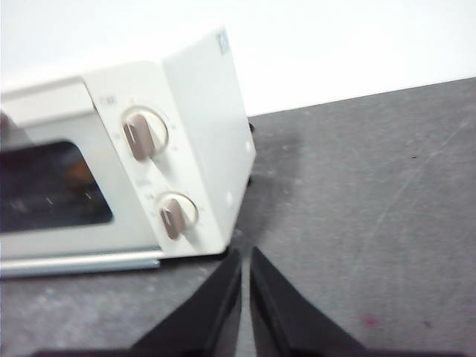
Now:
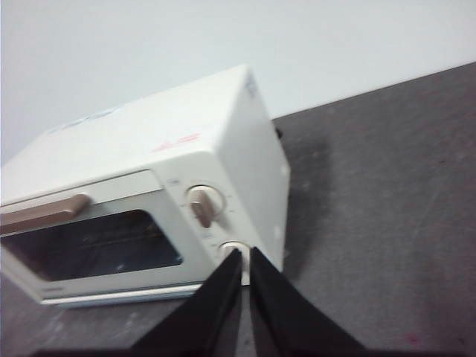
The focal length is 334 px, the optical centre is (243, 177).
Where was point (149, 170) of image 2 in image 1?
[80, 81]
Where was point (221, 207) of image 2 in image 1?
[162, 141]
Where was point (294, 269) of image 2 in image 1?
[244, 248]
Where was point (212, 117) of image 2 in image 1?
[167, 43]
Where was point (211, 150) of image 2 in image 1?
[157, 59]
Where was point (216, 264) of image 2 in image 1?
[153, 225]
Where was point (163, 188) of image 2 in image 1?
[94, 108]
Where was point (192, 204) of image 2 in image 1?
[124, 128]
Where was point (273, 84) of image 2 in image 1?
[250, 79]
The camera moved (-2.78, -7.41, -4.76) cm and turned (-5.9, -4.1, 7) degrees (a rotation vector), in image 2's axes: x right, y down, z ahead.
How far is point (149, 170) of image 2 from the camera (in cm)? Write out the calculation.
In image 1: (80, 81)
Lens distortion: small
Corrected for the turn = (80, 81) rotated by (5.9, 4.1, -7) degrees = (92, 66)
Shift in y = 66 - 170 = -104 px
Pixels from centre = 66 - 177 = -111 px
Depth = (focal length × move down - pixels from centre × move ahead) / shift = (334 × (-7.41) - (-111) × (-4.76)) / (-104) = (-2474.94 - 528.36) / (-104) = -3003.3 / (-104) = 28.9 cm
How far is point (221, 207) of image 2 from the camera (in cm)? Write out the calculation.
In image 1: (162, 141)
Lens distortion: small
Corrected for the turn = (162, 141) rotated by (5.9, 4.1, -7) degrees = (180, 115)
Shift in y = 115 - 207 = -92 px
Pixels from centre = 115 - 177 = -62 px
Depth = (focal length × move down - pixels from centre × move ahead) / shift = (334 × (-7.41) - (-62) × (-4.76)) / (-92) = (-2474.94 - 295.12) / (-92) = -2770.06 / (-92) = 30.1 cm
